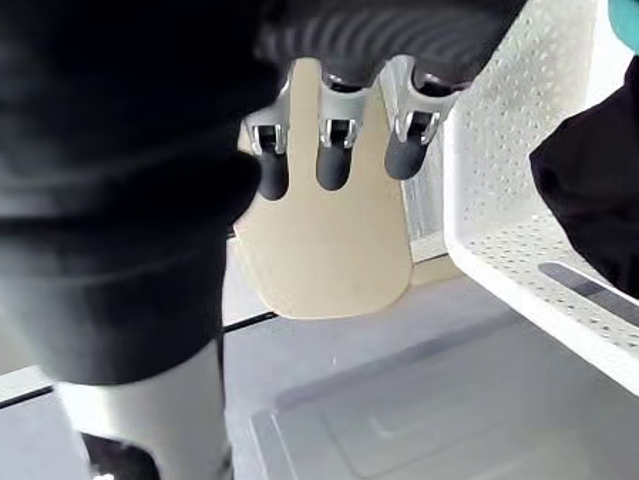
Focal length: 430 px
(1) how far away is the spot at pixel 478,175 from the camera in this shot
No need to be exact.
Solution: It's 398 mm away.
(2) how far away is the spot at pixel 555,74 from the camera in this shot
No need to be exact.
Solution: It's 369 mm away.
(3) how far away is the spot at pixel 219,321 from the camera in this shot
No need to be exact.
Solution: It's 68 mm away.
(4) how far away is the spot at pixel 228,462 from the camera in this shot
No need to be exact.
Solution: It's 83 mm away.
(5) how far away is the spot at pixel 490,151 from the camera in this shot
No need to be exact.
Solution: It's 390 mm away.
